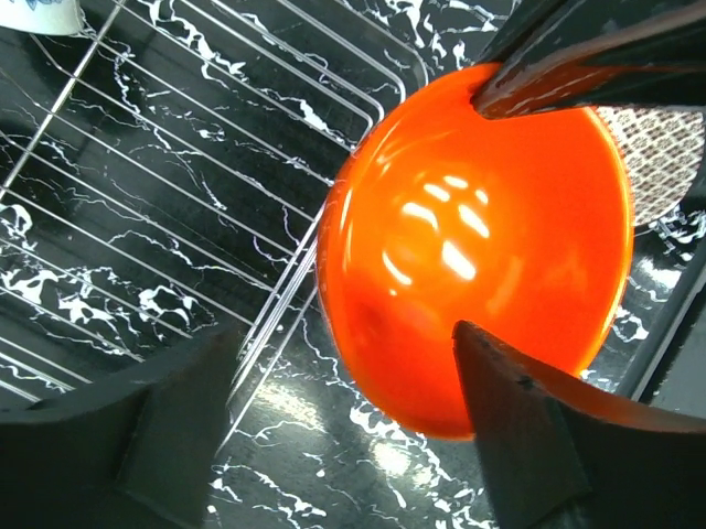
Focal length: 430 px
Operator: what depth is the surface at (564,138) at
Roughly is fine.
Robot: 13 cm
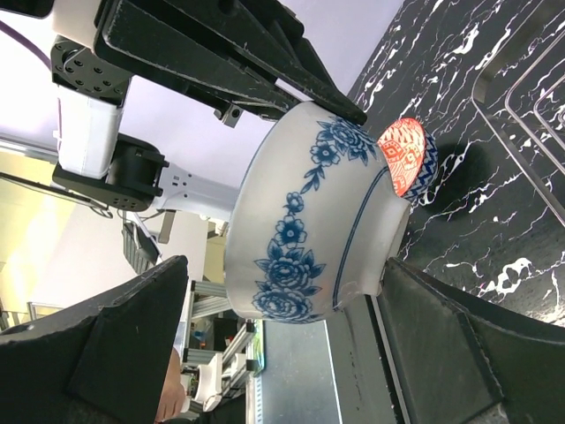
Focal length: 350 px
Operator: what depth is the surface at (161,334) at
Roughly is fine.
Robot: 12 cm
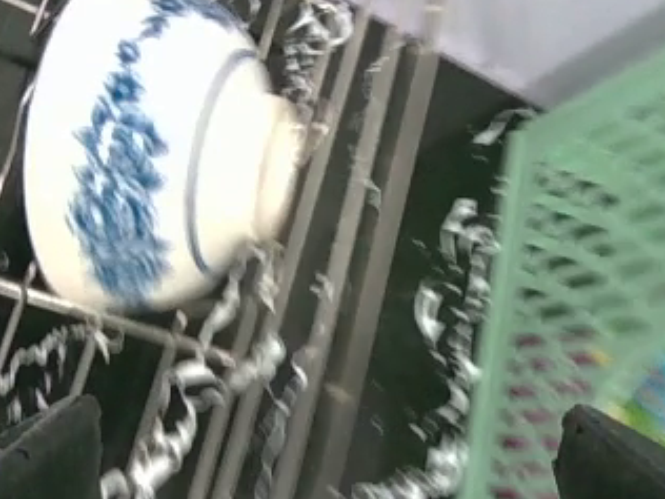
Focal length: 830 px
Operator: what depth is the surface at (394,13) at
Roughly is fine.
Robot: 43 cm
